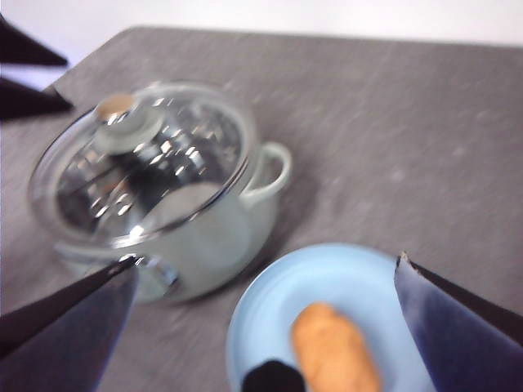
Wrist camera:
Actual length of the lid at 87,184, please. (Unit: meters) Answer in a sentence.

Measured along its longest side, the lid at 87,184 is about 0.224 meters.

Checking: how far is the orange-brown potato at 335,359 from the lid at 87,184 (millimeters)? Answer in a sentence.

A straight line from the orange-brown potato at 335,359 to the lid at 87,184 would be 333 millimeters long.

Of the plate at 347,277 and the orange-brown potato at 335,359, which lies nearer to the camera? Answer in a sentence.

Between the orange-brown potato at 335,359 and the plate at 347,277, the nearer to the camera turns out to be the orange-brown potato.

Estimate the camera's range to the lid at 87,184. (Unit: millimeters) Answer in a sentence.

The lid at 87,184 appears at a camera distance of 435 millimeters.

